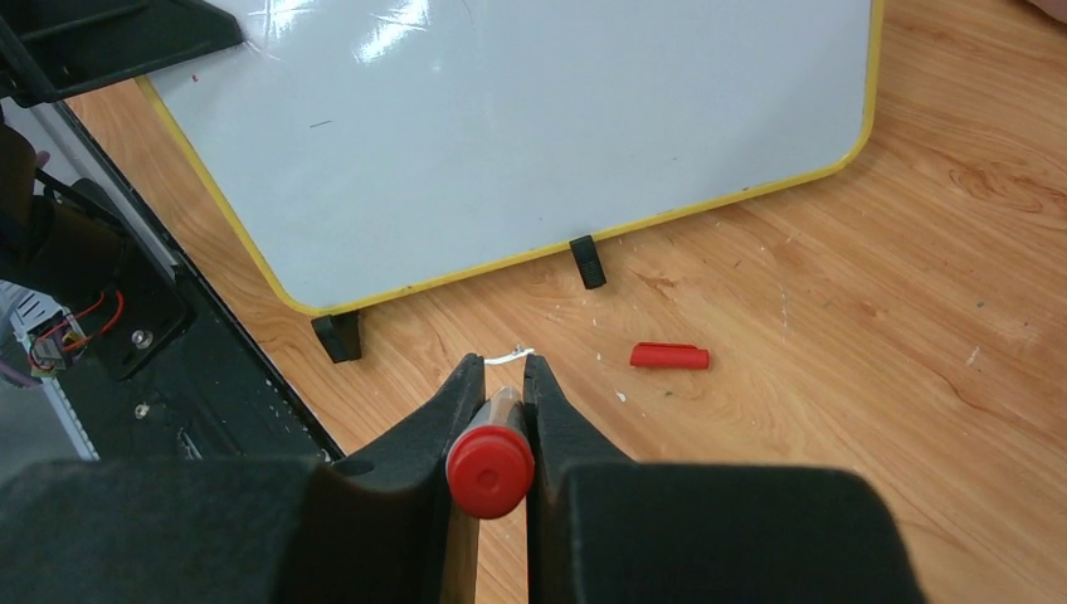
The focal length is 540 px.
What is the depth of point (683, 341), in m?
0.31
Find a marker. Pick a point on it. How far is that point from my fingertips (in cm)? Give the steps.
Where the fingertips would meet: pixel (507, 370), depth ≈ 14.9 cm
Marker: pixel (491, 469), depth ≈ 7.5 cm
Ahead = object depth - fingertip depth = 7.5 - 14.9 = -7.4 cm
Right of the fingertips ≈ 0.1 cm
Down from the fingertips ≈ 0.4 cm
Distance = √(ahead² + right² + down²) = √((-7.4)² + 0.1² + 0.4²) = 7.4 cm
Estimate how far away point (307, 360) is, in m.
0.36
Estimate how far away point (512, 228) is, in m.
0.30
